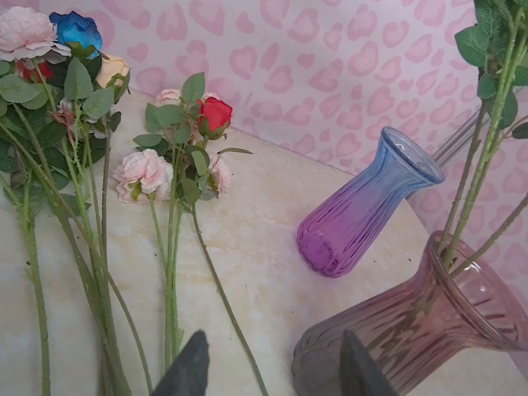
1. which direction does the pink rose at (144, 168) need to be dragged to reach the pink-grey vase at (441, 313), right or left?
Right.
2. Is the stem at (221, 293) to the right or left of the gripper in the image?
Left.
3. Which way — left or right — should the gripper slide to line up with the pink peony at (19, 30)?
Left.
